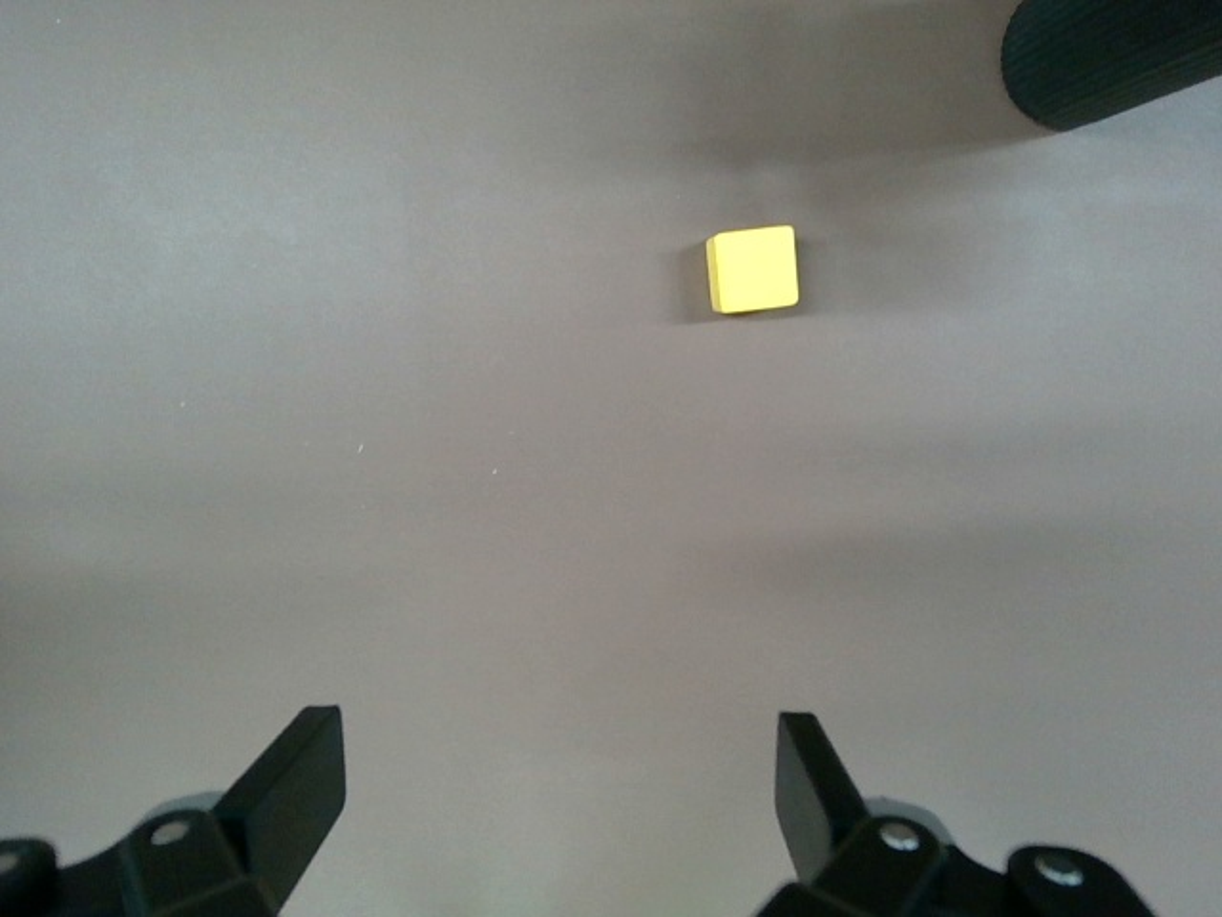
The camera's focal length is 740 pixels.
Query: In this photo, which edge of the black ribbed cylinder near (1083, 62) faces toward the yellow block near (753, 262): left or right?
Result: Left.
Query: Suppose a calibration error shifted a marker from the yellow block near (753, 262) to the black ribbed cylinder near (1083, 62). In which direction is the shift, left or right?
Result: Right.
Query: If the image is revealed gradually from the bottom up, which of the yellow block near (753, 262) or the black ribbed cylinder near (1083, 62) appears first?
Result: The yellow block.
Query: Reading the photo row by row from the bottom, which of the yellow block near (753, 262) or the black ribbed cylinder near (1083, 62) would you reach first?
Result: The yellow block.
